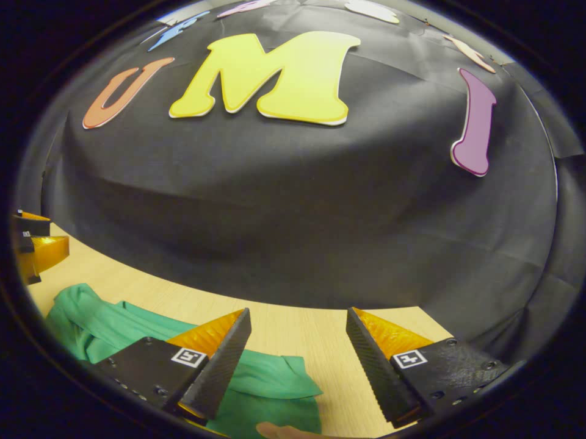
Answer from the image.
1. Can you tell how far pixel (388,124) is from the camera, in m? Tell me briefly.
The camera is separated from pixel (388,124) by 0.263 m.
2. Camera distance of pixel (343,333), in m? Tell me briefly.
In camera coordinates, pixel (343,333) has a depth of 0.276 m.
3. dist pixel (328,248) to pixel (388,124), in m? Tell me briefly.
The vector from pixel (328,248) to pixel (388,124) has a length of 0.268 m.
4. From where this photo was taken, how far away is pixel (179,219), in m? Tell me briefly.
Relative to the camera, pixel (179,219) sits at a depth of 0.325 m.
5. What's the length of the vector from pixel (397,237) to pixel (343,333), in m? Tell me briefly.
Pixel (397,237) and pixel (343,333) sit about 0.222 m from each other.
